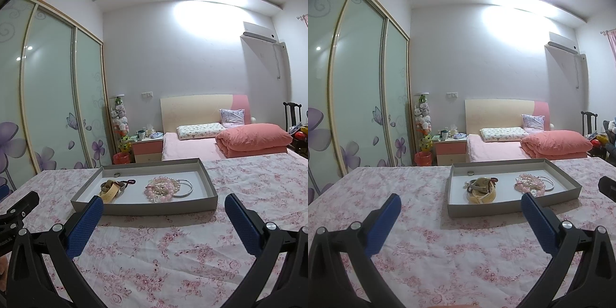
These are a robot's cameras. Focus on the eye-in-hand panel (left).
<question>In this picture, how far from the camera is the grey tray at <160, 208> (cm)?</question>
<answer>26.5</answer>
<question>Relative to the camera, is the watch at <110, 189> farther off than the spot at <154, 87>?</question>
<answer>no</answer>
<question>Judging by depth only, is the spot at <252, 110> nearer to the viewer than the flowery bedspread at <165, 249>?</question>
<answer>no</answer>
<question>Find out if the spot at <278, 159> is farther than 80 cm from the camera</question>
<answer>no</answer>
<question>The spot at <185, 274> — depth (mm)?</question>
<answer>145</answer>
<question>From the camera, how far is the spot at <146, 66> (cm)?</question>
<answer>203.7</answer>
